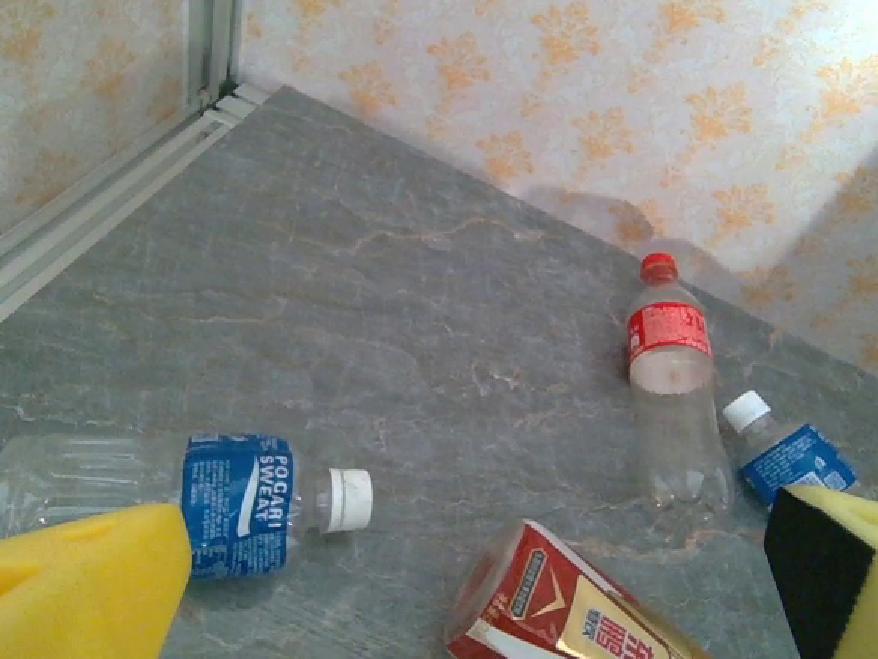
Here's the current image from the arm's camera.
**Considering only the vertical axis of the image, is the red-labelled bottle at (671, 373) down or up from the Pocari Sweat bottle at (242, 495)?**
up

**If the red-labelled bottle at (671, 373) stays put, does the Pocari Sweat bottle at (242, 495) need a nudge closer to the camera or farther from the camera to meet it?**
farther

**Would you say the Pocari Sweat bottle at (242, 495) is closer to the viewer than the blue-labelled bottle at (791, 456), or farther from the viewer?**
closer

**To bring the red-labelled bottle at (671, 373) to the Pocari Sweat bottle at (242, 495), is the motion to the right or to the left in the image?**
left

